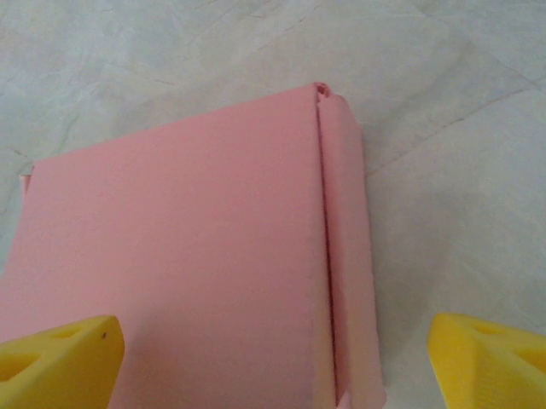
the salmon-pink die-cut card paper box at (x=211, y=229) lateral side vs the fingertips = Left.
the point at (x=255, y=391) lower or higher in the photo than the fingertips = Lower.
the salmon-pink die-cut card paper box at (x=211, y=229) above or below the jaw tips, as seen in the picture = Above.
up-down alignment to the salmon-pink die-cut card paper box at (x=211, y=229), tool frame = Up 0.8 inches.
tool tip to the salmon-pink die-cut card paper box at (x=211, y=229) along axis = 0.8 inches.
